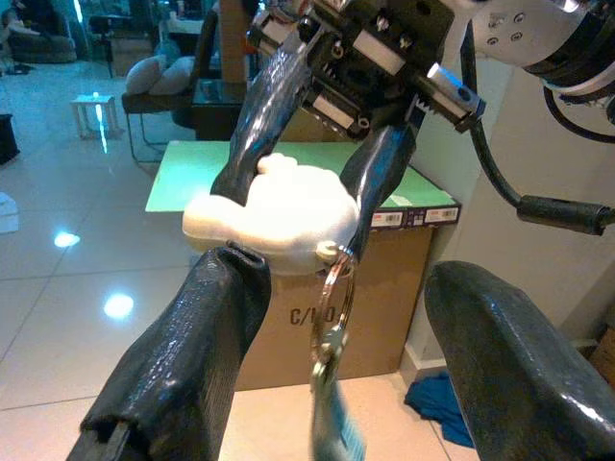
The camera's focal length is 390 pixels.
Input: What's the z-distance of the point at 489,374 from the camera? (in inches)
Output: The camera sees the point at 489,374 at a depth of 2.8 in.
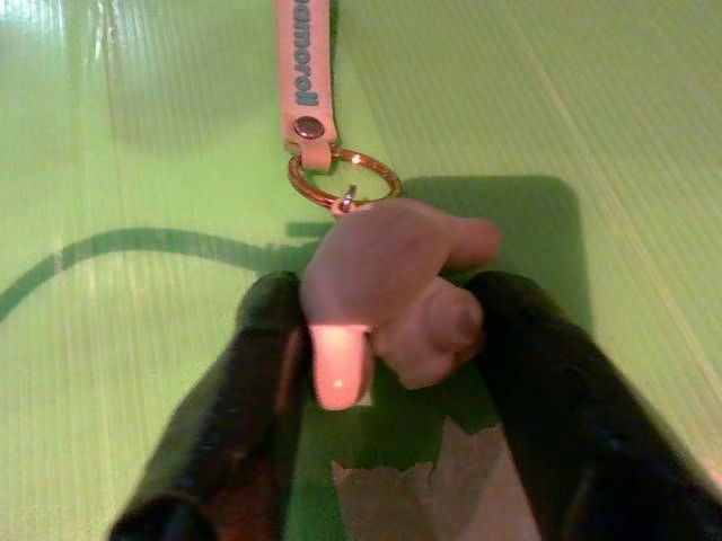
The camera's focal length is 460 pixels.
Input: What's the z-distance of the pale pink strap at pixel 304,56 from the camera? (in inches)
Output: The camera sees the pale pink strap at pixel 304,56 at a depth of 4.6 in.
